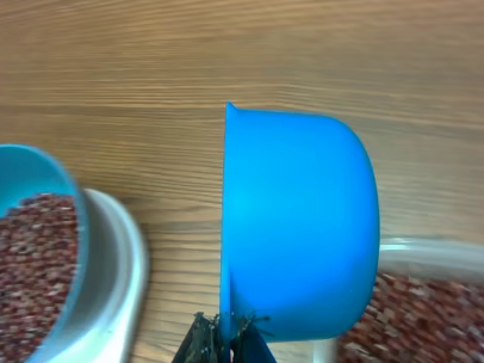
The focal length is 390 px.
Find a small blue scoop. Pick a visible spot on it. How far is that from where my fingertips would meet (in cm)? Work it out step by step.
Where the fingertips would meet: at (233, 340), depth ≈ 9.5 cm
Small blue scoop: at (299, 207), depth ≈ 10.6 cm
Ahead = object depth − fingertip depth = 10.6 − 9.5 = 1.1 cm
Right of the fingertips ≈ 1.8 cm
Down from the fingertips ≈ -3.2 cm
Straight-line distance = √(ahead² + right² + down²) = √(1.1² + 1.8² + (-3.2)²) = 3.8 cm
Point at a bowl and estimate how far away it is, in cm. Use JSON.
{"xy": [5, 172], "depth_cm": 30.4}
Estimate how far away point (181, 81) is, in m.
0.39
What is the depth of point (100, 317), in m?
0.29
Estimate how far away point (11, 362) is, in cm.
27.9
